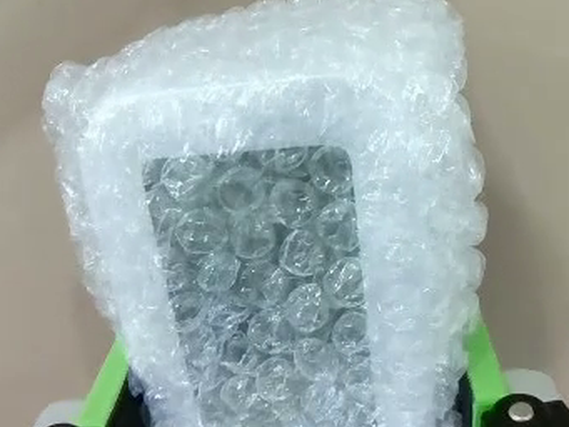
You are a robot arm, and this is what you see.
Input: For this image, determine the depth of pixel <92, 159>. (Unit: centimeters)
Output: Roughly 11.1cm.
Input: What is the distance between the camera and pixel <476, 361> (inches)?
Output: 4.6in, roughly.
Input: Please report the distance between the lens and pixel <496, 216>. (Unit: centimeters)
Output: About 17.2cm from the camera.
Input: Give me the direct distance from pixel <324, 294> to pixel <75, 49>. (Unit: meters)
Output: I'd say 0.119m.
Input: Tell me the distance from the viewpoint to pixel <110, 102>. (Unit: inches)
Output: Approximately 4.2in.
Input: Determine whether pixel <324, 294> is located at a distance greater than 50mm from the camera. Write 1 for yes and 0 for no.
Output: 1
